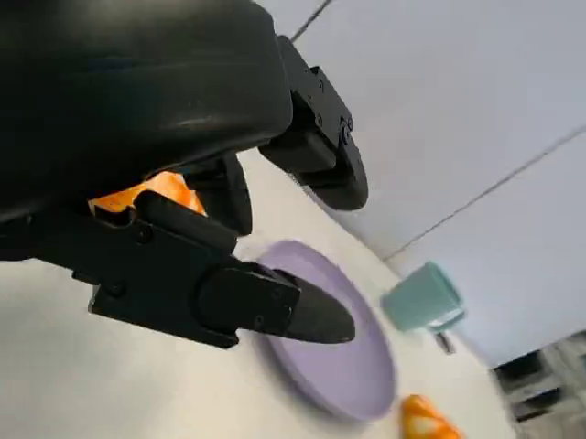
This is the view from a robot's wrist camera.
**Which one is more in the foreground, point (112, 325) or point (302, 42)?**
point (112, 325)

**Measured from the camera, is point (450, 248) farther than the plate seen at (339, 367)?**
yes

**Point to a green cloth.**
not in the image

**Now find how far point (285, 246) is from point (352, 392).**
16.6 centimeters

